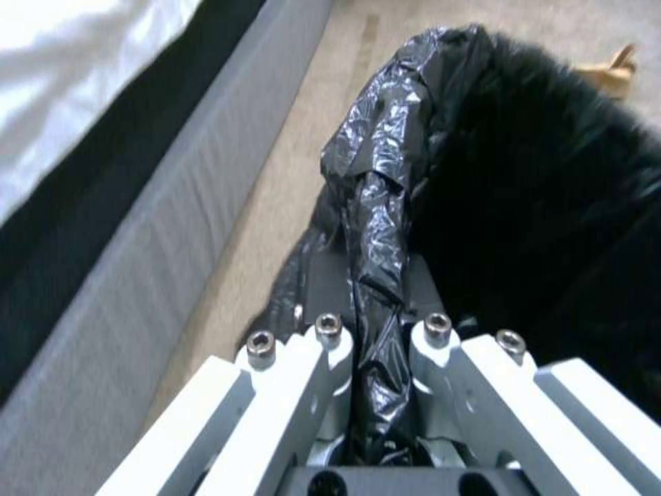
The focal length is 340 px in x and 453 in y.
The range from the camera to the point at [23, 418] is 29.4 centimeters.
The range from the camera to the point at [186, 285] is 52.5 centimeters.
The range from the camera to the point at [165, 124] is 45.3 centimeters.
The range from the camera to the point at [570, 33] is 95.2 centimeters.
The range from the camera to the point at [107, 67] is 29.9 centimeters.
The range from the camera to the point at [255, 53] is 64.4 centimeters.
